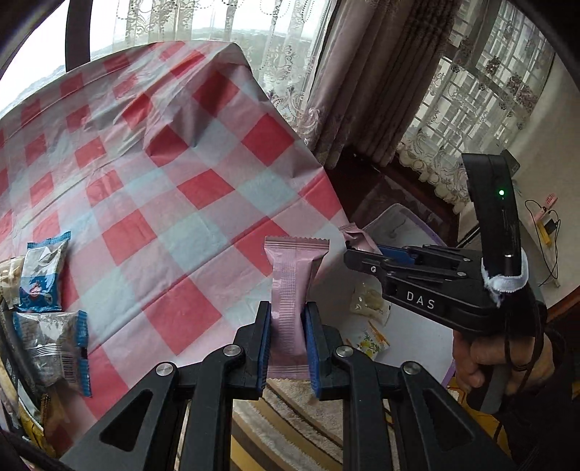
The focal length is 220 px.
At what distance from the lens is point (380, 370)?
67mm

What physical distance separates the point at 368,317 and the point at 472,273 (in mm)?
261

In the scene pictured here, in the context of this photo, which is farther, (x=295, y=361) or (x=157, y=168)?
(x=157, y=168)

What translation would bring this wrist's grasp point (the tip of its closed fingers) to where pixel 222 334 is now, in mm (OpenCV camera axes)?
(-54, 36, 45)

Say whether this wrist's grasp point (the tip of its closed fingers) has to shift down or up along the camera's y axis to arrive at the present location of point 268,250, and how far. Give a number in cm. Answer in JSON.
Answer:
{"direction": "up", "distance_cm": 3.5}

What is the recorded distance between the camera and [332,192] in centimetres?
28.1

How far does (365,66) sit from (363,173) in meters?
0.969

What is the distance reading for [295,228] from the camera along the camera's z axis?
256mm

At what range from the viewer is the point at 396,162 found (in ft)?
5.069

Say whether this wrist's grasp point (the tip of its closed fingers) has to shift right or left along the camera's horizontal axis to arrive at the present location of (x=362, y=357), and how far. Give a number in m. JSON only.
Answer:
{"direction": "right", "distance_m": 0.028}

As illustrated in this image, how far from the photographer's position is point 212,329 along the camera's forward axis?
0.576ft

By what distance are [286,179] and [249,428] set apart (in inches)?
10.83

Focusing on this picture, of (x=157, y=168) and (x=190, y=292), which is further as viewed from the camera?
(x=157, y=168)

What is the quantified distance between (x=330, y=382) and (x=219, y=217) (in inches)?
8.37

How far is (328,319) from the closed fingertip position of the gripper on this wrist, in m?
0.225

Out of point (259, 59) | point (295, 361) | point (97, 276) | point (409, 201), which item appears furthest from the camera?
point (409, 201)

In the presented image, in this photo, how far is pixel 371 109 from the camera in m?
1.232

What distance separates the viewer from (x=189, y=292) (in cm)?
18.8

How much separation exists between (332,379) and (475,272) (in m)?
0.132

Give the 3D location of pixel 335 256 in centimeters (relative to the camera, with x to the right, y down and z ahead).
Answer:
(5.5, 0.7, 24.8)

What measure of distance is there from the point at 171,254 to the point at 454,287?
0.237 m

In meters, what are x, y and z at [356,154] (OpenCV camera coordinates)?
(0.548, -0.743, 1.564)

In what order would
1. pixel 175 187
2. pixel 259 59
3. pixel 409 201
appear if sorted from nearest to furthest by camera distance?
pixel 175 187 → pixel 259 59 → pixel 409 201

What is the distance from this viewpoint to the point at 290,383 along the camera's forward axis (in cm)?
13.5

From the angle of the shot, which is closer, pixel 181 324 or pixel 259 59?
pixel 181 324

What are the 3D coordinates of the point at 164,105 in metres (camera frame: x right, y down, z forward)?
(-0.183, -0.219, 0.249)

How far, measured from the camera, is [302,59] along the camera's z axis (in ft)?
2.499
